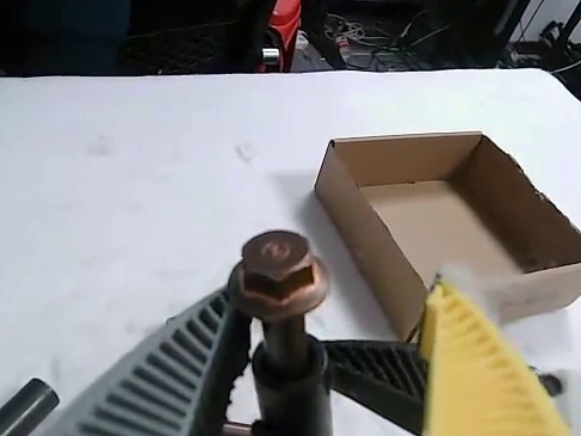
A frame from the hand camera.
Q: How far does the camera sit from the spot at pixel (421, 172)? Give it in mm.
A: 450 mm
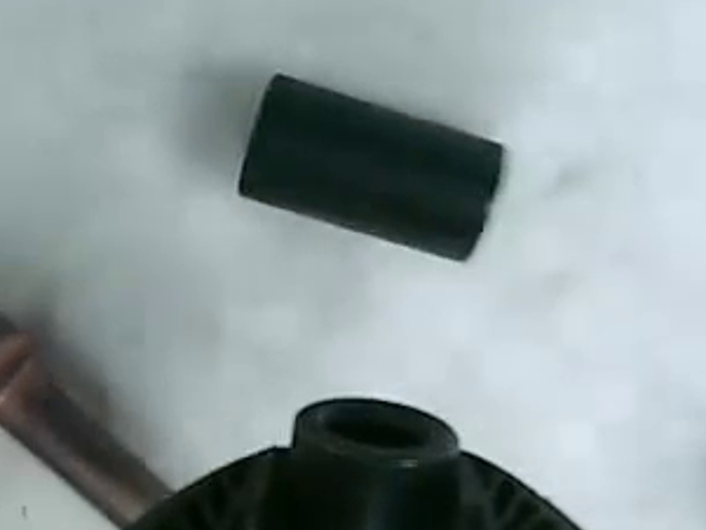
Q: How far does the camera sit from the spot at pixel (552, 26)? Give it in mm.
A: 151 mm
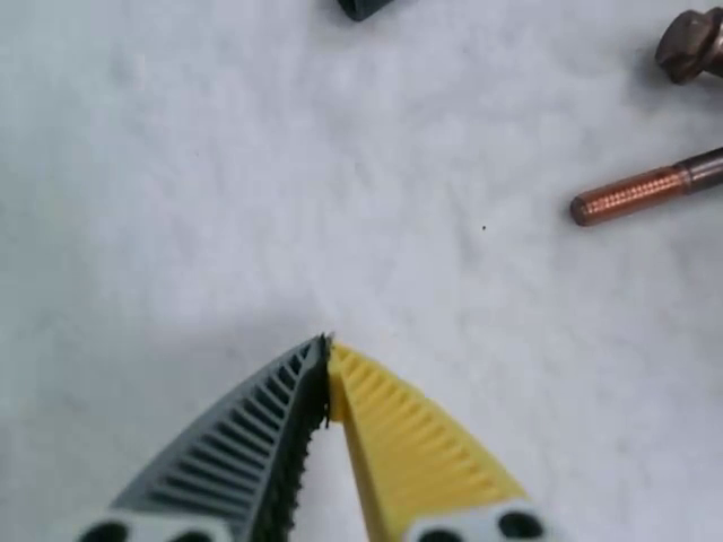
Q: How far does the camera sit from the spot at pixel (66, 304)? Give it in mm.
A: 147 mm
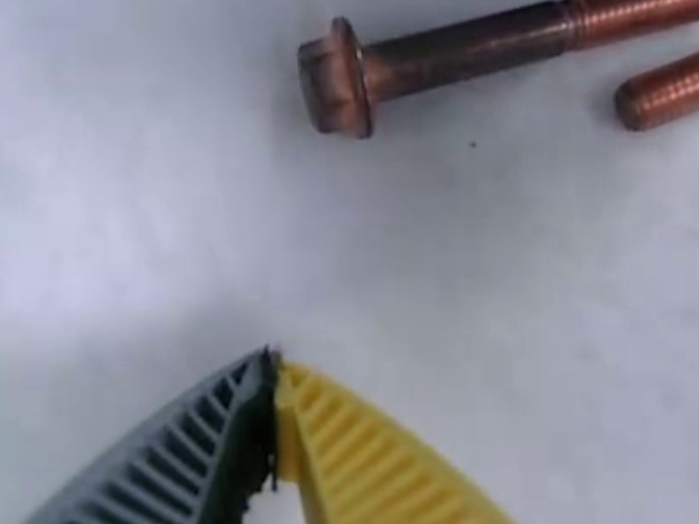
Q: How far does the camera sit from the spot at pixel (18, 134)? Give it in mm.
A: 142 mm
